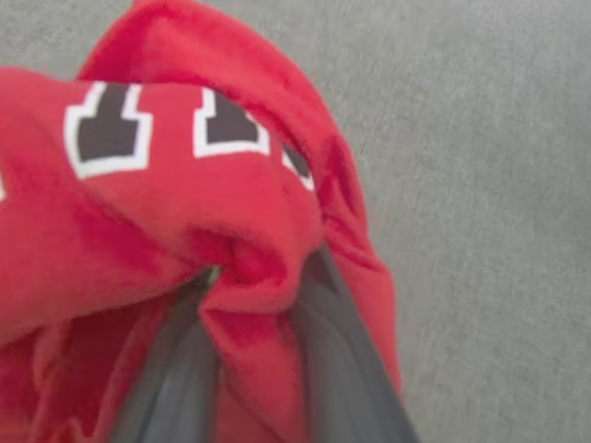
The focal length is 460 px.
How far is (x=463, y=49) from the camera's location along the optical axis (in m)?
0.24

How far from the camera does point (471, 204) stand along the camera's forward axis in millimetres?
192

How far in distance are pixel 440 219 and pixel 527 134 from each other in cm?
7.9

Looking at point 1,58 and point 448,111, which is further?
point 448,111

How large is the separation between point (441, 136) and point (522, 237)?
5.5cm

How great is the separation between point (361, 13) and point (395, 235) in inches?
4.95

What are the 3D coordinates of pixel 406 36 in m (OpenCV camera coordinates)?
(0.057, -0.095, 0.229)

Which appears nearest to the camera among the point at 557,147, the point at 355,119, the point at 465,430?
the point at 465,430

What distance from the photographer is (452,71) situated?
227 millimetres

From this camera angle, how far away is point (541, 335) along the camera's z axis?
0.578 feet

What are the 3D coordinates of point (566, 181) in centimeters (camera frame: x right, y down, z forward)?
(12.8, -1.9, 21.6)

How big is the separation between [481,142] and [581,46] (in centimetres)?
12.1

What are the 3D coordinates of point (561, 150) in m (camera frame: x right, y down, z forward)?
(0.132, -0.035, 0.225)

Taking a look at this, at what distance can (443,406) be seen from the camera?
0.504 ft

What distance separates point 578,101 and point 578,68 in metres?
0.03

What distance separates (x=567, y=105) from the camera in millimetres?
242

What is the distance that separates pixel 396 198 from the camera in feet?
0.60

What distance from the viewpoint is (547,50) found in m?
0.26

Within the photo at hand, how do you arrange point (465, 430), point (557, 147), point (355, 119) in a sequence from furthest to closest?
point (557, 147)
point (355, 119)
point (465, 430)

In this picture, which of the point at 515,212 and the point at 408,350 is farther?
the point at 515,212

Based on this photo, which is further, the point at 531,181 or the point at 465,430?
the point at 531,181

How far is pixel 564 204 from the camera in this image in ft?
0.68

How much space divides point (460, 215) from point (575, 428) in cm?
8.6
